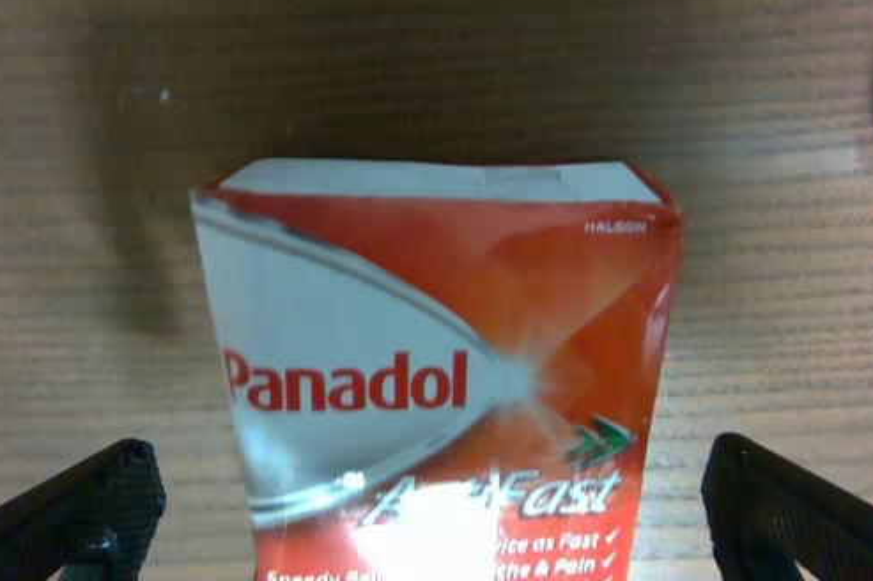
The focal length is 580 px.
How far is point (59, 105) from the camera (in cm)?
10.5
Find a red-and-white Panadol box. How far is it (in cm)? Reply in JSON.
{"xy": [440, 294], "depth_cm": 7.9}
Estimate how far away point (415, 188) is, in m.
0.08
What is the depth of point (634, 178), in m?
0.10
